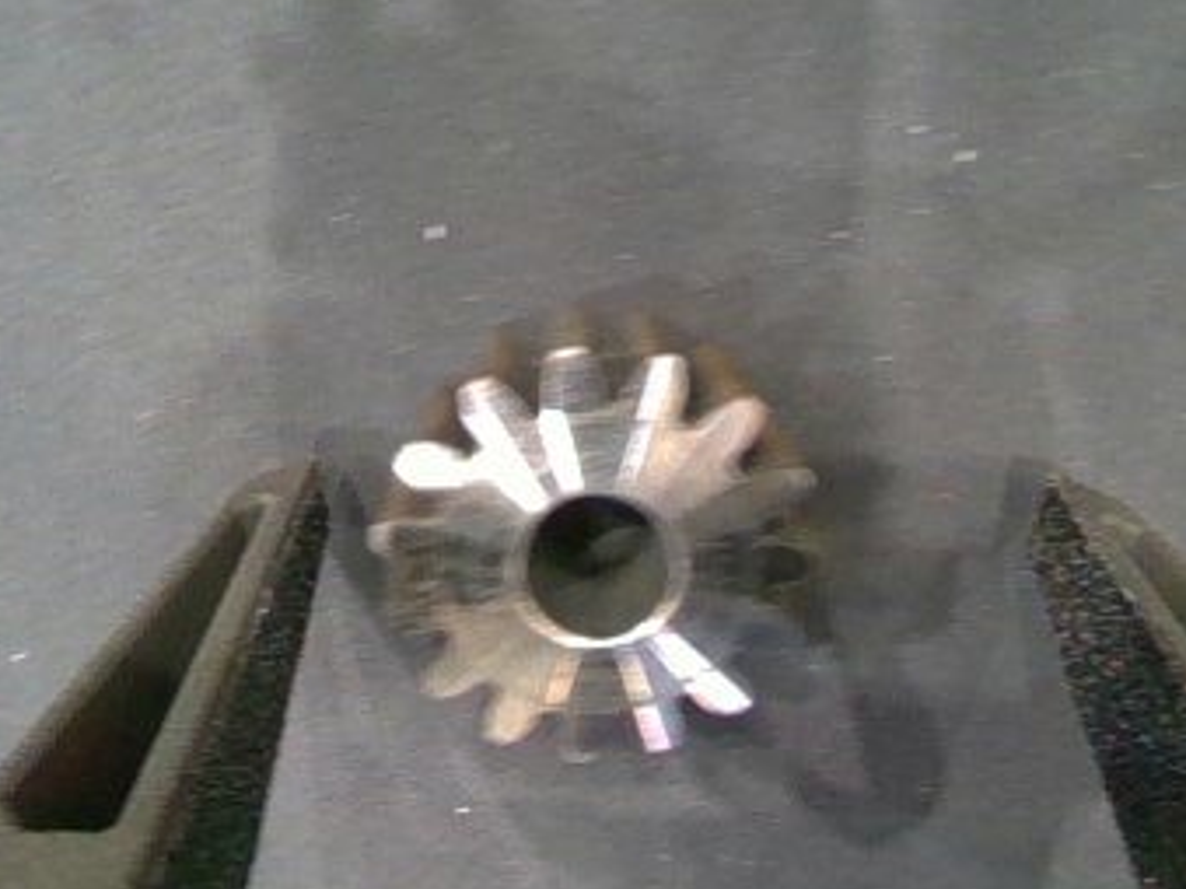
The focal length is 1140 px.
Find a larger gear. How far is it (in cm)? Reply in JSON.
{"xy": [589, 551], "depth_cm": 11.0}
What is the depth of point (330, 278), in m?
0.12
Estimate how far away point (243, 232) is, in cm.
12.3
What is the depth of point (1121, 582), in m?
0.10
